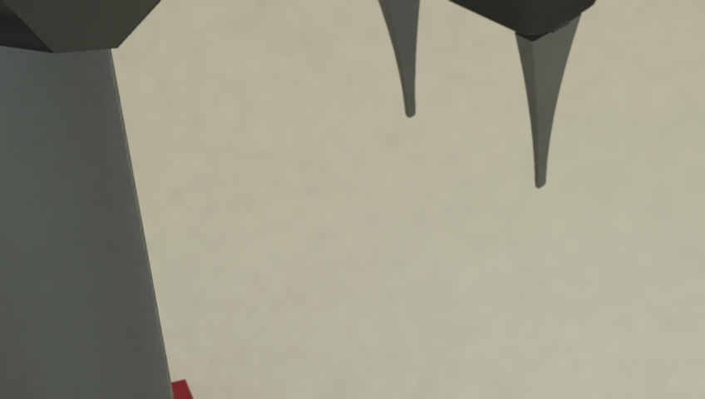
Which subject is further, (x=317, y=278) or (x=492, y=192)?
(x=492, y=192)

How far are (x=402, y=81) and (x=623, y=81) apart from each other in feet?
1.113

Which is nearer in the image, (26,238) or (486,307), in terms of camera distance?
(26,238)

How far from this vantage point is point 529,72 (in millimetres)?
709

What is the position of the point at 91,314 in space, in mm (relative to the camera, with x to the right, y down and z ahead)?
(-50, 22, 281)

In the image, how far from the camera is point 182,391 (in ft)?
2.561

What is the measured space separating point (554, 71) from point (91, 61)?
48.1 cm

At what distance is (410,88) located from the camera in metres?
0.812

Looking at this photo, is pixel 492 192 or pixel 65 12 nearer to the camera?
pixel 65 12

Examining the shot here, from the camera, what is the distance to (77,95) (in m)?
0.258

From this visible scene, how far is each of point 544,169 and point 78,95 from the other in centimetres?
51.9

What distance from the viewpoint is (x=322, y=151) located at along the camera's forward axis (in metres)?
1.026

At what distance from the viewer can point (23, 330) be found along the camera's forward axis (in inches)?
10.66

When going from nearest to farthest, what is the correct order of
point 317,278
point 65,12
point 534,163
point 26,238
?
1. point 65,12
2. point 26,238
3. point 534,163
4. point 317,278

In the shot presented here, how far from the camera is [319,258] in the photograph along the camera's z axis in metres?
0.922

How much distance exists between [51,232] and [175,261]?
66.2cm

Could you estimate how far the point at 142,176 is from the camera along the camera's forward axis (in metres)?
1.004

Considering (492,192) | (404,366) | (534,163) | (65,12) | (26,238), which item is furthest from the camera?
(492,192)

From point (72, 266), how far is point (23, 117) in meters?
0.036

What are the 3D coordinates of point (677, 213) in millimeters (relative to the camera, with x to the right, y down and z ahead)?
(210, 9, 954)

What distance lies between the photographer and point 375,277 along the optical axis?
0.904 metres

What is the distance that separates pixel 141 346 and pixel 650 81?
84.6cm

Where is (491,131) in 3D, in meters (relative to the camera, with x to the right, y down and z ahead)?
(0.098, -0.048, 1.043)
